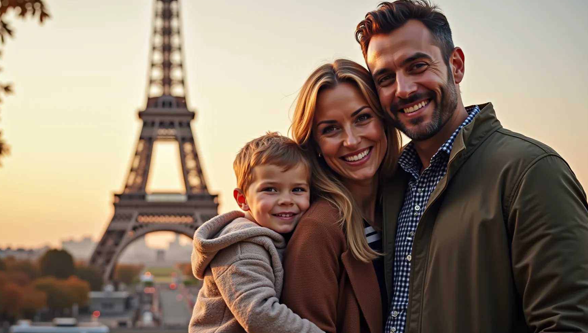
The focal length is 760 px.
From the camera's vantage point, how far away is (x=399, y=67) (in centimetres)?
353

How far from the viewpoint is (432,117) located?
3.48 m

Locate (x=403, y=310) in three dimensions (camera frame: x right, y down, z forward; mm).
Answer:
(488, 639, 3398)

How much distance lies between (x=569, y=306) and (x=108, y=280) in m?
39.5

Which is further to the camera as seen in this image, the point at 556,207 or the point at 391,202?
the point at 391,202

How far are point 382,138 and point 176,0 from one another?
35267 mm

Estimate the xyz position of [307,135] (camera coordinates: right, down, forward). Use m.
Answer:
(0.07, -0.15, 3.77)

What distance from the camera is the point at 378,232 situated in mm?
3806

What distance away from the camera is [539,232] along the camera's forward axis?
285 cm

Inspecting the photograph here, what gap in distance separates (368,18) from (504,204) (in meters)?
1.17

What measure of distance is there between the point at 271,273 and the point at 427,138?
0.94 metres

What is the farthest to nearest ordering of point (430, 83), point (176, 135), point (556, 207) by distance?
point (176, 135) > point (430, 83) > point (556, 207)

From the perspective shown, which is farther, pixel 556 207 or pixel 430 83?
pixel 430 83

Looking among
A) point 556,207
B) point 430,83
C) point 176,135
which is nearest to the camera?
point 556,207

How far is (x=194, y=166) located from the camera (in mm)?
36166

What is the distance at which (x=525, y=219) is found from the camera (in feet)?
9.53

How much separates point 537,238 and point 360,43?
57.9 inches

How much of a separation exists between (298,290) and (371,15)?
1341mm

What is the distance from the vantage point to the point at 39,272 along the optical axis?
48156 millimetres

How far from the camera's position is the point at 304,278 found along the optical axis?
3360 millimetres

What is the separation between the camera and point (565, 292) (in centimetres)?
281

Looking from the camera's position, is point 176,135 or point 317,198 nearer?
point 317,198

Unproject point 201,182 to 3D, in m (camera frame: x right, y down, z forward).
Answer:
(-4.39, 0.76, 36.05)
